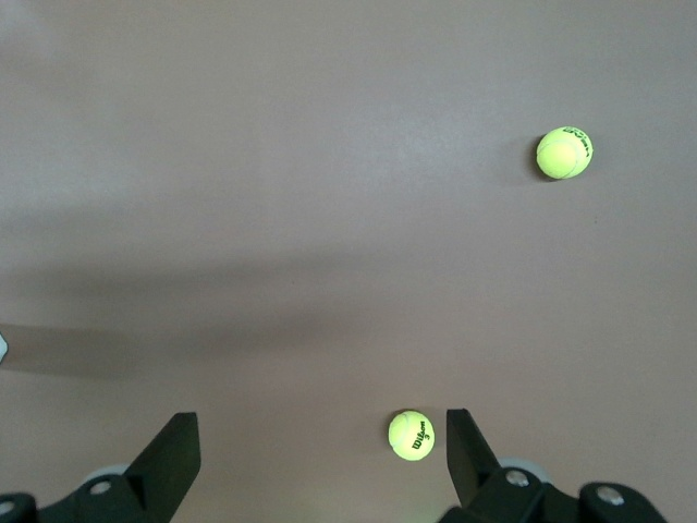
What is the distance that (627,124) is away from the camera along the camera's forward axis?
57.5 centimetres

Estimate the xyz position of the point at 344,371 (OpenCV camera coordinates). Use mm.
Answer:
(-10, 166, 649)

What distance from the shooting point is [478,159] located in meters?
0.589

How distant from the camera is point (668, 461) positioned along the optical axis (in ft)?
2.164

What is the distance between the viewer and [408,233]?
610 mm

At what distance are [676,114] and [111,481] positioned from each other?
73.4 cm

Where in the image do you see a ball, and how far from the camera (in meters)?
(412, 434), 0.599 meters

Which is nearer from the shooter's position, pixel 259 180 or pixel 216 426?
pixel 259 180

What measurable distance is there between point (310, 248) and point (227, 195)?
5.63 inches

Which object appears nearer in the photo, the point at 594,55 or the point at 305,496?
the point at 594,55

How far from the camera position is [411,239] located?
612 mm

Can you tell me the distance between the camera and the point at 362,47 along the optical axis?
1.864ft

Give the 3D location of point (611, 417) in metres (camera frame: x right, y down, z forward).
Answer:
(0.405, 0.241, 0.650)

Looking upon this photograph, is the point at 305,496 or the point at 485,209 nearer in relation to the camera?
the point at 485,209

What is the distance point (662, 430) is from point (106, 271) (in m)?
0.891

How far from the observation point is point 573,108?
1.882 feet

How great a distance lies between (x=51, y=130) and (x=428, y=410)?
69.4 centimetres

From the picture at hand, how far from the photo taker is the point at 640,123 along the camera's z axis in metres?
0.574
